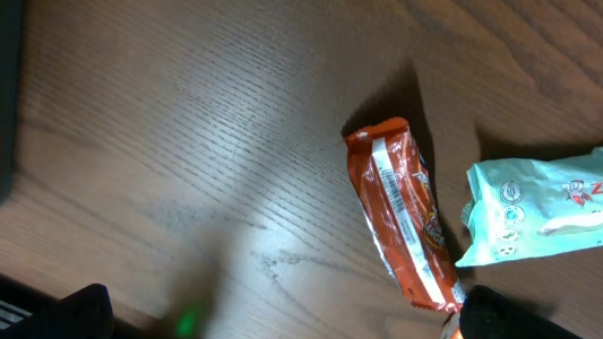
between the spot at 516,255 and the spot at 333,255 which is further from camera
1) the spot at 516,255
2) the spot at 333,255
2
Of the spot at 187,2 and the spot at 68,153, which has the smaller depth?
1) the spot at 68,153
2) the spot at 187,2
2
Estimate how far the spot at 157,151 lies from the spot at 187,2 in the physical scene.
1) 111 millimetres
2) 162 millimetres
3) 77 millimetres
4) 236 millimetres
1
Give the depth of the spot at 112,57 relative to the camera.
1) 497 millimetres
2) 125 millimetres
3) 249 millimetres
3
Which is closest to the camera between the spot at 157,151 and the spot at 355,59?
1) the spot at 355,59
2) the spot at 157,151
1
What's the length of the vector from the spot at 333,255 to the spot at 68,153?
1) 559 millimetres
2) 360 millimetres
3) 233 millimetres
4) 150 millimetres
3
